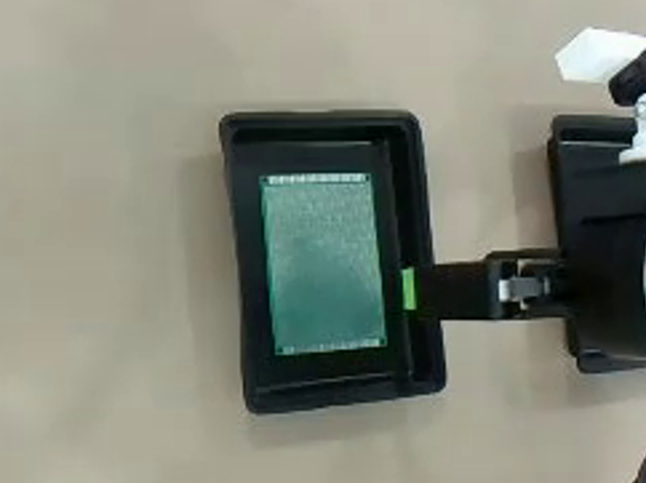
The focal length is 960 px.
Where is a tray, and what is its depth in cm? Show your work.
Pixel: (329, 366)
Opposite edges: (238, 264), (432, 248)
Size in pixels = sqrt((432 - 238)^2 + (264 - 248)^2) = 195 px
True size ≈ 12.9 cm
Distance = focal length * true size / size in pixels = 960 * 12.9 / 195 = 63.5 cm
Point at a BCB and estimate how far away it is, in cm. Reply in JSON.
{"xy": [324, 254], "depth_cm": 63.9}
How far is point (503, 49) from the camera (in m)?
0.685
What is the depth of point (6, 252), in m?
0.571
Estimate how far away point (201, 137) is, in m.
0.611
